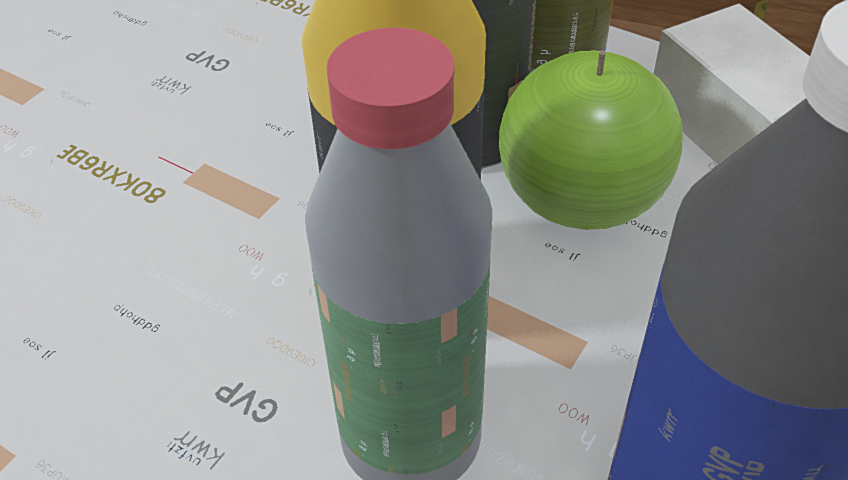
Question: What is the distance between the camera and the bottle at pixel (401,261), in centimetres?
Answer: 23.6 centimetres.

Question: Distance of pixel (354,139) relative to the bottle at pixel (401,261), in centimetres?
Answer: 3.5 centimetres.

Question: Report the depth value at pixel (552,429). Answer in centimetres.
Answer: 33.9 centimetres.

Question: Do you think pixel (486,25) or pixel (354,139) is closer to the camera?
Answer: Pixel (354,139).

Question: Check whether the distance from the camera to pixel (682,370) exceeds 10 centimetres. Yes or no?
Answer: Yes.

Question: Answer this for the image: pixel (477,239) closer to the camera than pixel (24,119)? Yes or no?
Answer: Yes.

